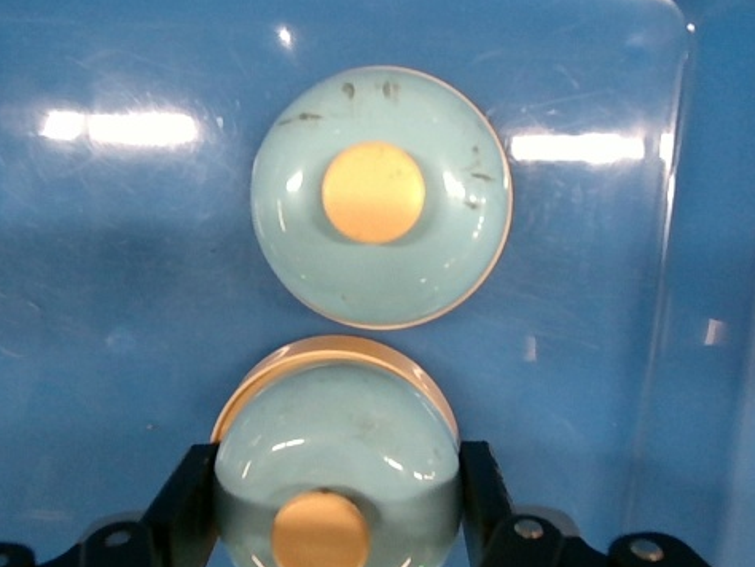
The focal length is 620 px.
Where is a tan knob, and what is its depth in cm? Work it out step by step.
Location: (320, 532)
Opposite edges: (271, 541), (368, 541)
Span in pixels = 368 − 271 = 97 px
Physical span ≈ 2.0 cm
Depth = focal length × physical span / span in pixels = 620 × 2.0 / 97 = 12.8 cm
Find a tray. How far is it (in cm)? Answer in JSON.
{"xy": [650, 23], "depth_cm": 15.6}
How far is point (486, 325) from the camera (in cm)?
16.3
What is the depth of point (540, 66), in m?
0.16
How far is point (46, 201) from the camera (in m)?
0.17
